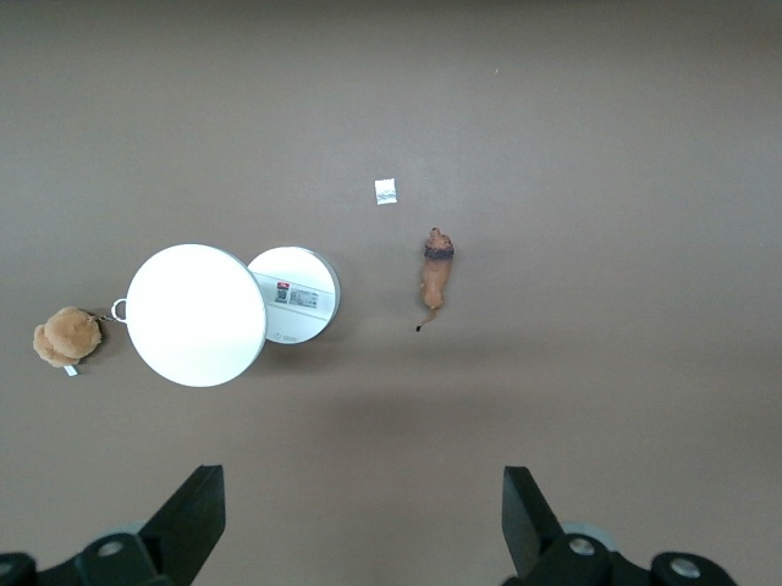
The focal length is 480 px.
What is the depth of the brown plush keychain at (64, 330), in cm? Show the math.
Actual span ≈ 6.1 cm
Edge pixels: (53, 315), (83, 357)
Apparent span = √((83 − 53)² + (357 − 315)²) = 52 px
Depth = focal length × actual span / apparent span = 480 × 6.1 / 52 = 56.3 cm
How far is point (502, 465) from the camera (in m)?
0.61
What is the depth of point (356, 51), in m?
0.56
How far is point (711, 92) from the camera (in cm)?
55.7
